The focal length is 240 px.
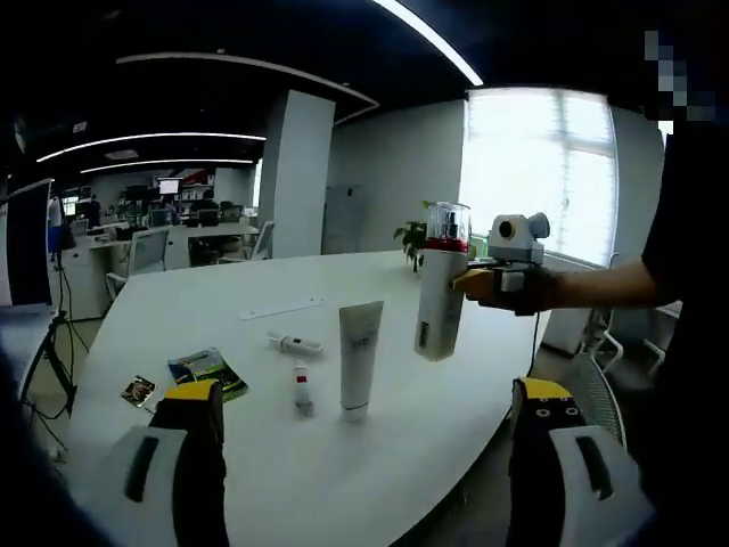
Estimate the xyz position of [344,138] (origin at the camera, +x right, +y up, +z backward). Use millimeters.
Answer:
(-438, 2385, -3756)

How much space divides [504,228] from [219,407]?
354mm

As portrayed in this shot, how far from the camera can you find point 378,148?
324.0 centimetres

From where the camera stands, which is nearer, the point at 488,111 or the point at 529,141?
the point at 529,141

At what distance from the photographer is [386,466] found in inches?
9.17

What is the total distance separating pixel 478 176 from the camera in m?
2.31

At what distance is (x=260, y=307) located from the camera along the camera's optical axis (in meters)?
0.65

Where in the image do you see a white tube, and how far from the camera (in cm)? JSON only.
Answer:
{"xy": [359, 353], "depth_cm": 27.5}

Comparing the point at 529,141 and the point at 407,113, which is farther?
the point at 407,113

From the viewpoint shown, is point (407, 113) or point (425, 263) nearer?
point (425, 263)

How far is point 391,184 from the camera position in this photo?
10.322ft

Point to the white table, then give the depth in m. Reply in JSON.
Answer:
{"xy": [285, 455], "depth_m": 0.230}

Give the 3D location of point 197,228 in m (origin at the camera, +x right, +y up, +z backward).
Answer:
(-2.073, 0.550, -2.336)

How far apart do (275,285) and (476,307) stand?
74.2 cm

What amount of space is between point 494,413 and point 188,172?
7157mm

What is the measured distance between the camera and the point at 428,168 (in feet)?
8.86

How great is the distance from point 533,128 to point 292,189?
291.9 cm

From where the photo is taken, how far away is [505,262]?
297 mm

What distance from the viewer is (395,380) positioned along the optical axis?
416mm
